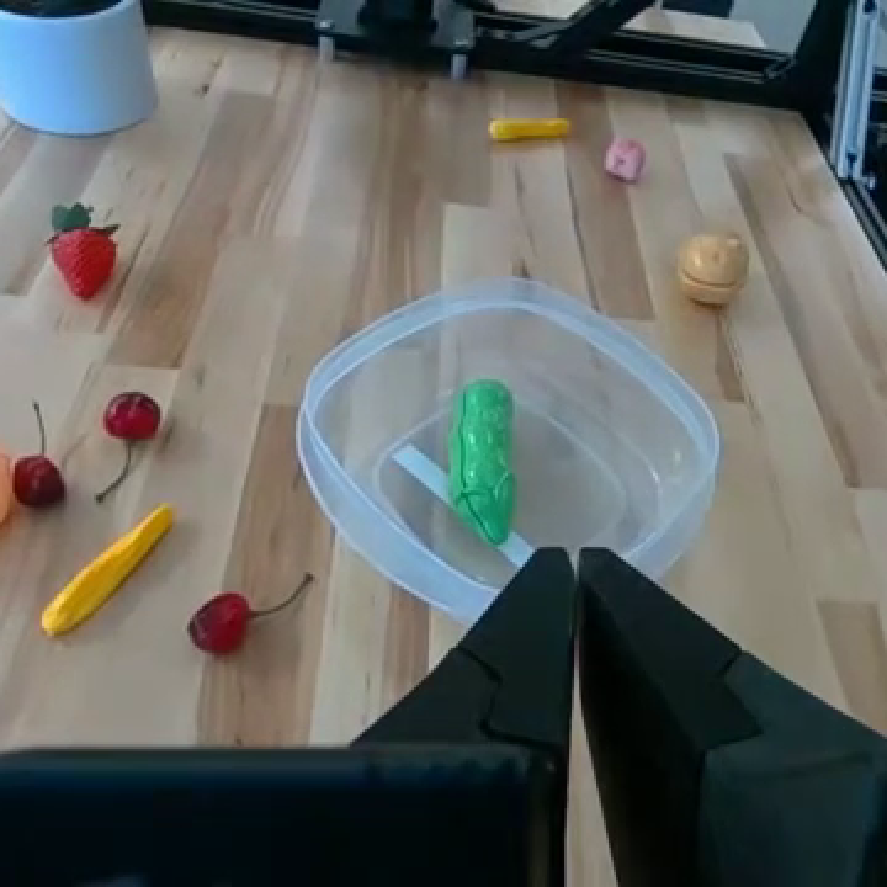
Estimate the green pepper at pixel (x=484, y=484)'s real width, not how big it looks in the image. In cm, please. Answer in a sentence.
Edge to edge, the green pepper at pixel (x=484, y=484) spans 2.9 centimetres.
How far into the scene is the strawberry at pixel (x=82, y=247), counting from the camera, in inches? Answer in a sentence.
The strawberry at pixel (x=82, y=247) appears at a camera distance of 16.6 inches.
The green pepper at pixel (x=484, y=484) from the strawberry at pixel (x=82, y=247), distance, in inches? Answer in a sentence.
The distance of the green pepper at pixel (x=484, y=484) from the strawberry at pixel (x=82, y=247) is about 10.1 inches.
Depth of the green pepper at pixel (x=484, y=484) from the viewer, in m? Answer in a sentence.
The green pepper at pixel (x=484, y=484) is at a depth of 0.361 metres.
